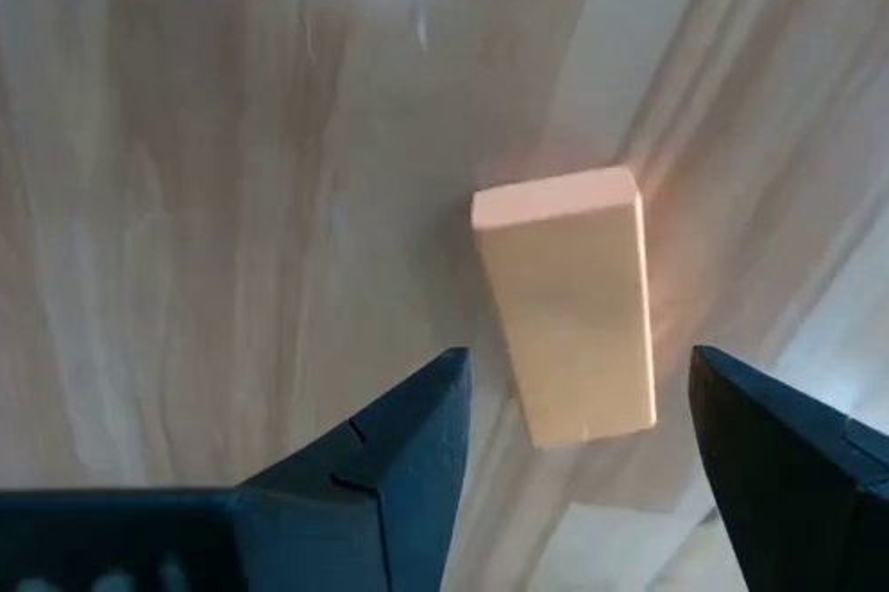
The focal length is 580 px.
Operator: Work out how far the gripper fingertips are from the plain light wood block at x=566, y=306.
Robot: 1.3 cm
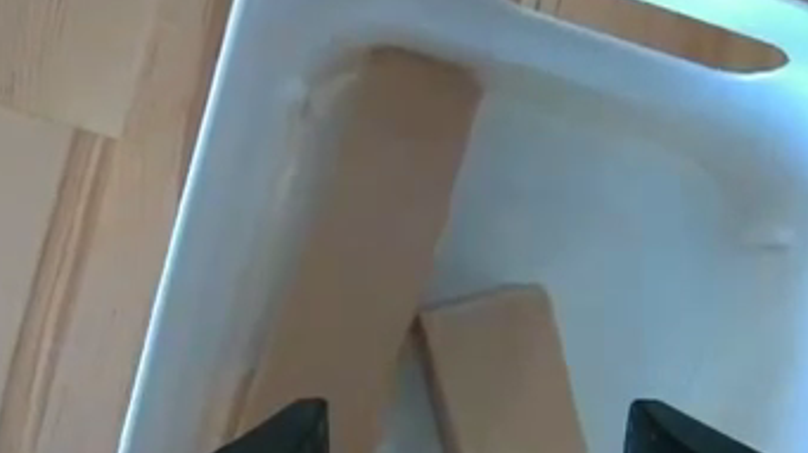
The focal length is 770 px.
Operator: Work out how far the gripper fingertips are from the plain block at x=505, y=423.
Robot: 7.0 cm
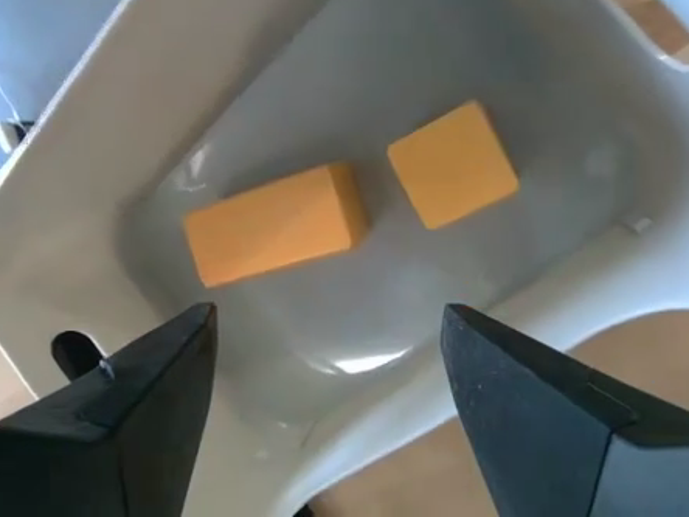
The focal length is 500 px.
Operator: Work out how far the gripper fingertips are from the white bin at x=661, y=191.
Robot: 11.6 cm
